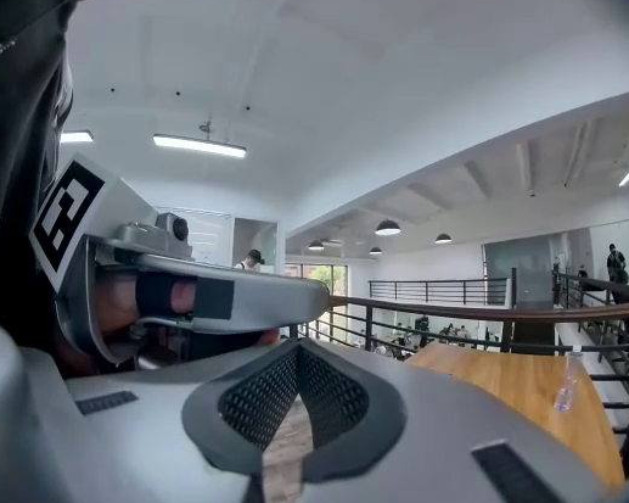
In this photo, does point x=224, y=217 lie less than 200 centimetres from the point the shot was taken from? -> No.
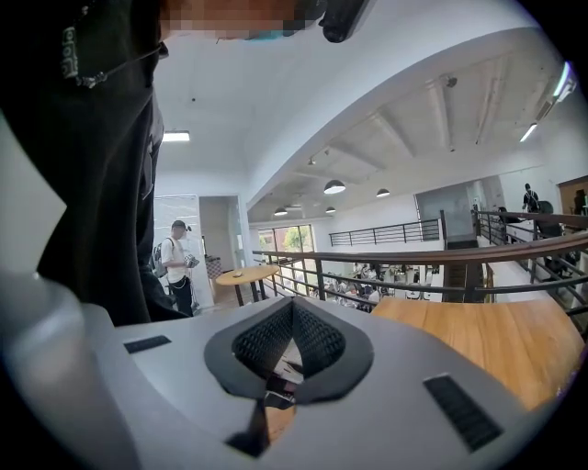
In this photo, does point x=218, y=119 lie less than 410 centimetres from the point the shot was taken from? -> Yes.
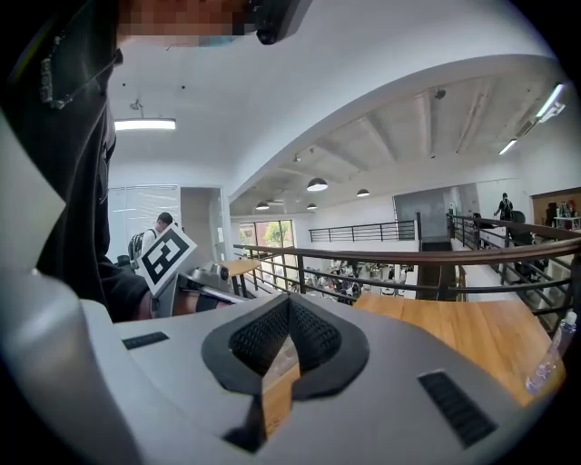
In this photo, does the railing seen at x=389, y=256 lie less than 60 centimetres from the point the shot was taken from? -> No.
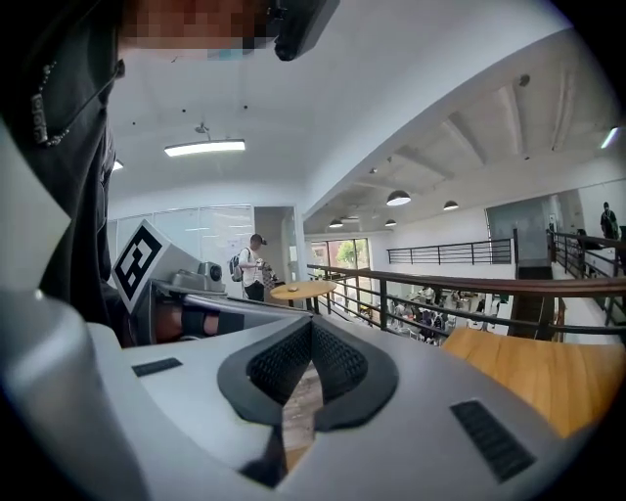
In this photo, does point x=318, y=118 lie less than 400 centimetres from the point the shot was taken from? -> Yes.
